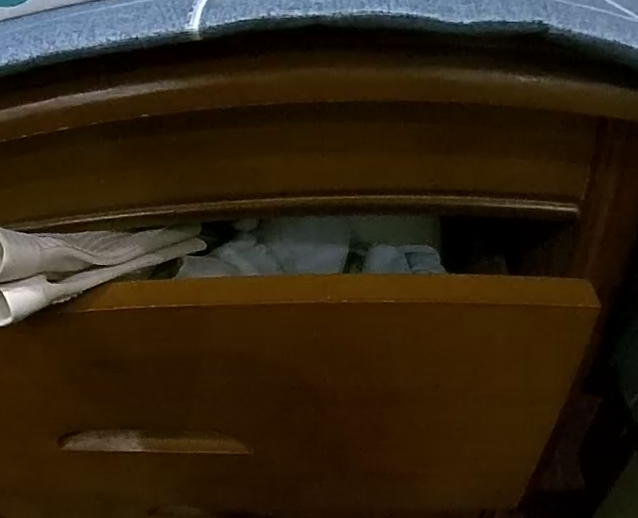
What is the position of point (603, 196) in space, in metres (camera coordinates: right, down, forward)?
(0.106, -0.028, 0.212)

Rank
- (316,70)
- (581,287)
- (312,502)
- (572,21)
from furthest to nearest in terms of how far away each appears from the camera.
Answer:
(312,502)
(581,287)
(316,70)
(572,21)

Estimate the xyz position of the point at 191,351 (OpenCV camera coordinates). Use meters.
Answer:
(-0.046, 0.033, 0.216)

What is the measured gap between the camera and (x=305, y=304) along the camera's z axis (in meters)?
0.201

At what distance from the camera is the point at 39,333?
210mm

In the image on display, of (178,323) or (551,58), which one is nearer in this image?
(551,58)

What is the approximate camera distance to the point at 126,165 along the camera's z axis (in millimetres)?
219

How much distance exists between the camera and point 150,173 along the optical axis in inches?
8.77

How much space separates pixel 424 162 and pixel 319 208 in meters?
0.045

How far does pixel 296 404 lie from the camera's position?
0.234 m

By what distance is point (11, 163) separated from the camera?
0.216m

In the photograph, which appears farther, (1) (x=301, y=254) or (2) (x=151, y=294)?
(1) (x=301, y=254)

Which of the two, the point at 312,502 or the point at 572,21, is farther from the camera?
the point at 312,502

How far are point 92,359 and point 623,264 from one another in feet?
0.700

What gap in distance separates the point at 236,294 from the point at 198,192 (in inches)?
1.94

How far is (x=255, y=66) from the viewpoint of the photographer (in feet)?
0.545

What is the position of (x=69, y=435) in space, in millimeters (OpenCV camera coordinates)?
(-115, 79, 258)

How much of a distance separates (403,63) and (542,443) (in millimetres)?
168

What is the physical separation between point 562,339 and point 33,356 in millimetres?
198

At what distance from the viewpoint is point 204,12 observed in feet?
0.463

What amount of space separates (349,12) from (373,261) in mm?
137

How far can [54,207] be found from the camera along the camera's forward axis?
23.2 cm

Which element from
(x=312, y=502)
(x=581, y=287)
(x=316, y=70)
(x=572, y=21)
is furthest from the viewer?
(x=312, y=502)
